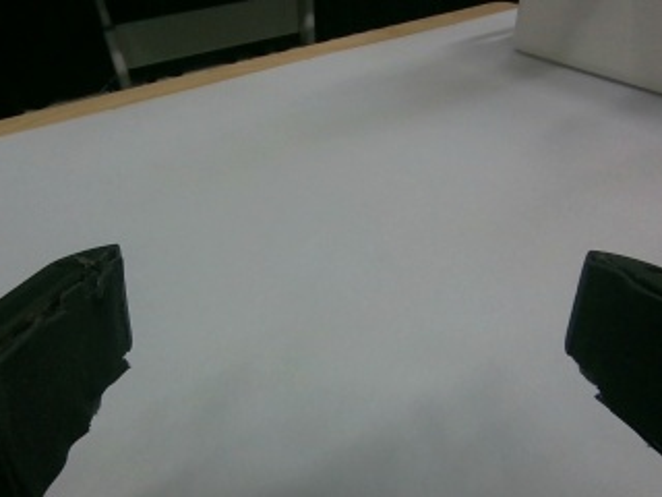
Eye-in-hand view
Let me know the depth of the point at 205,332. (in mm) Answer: approximately 195 mm
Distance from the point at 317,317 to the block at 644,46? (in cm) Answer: approximately 35.5 cm
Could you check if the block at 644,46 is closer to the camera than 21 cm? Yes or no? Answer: no
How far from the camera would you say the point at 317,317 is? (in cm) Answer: approximately 20.1 cm
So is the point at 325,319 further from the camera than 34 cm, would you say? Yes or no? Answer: no
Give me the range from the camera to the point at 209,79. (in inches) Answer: approximately 19.0 in
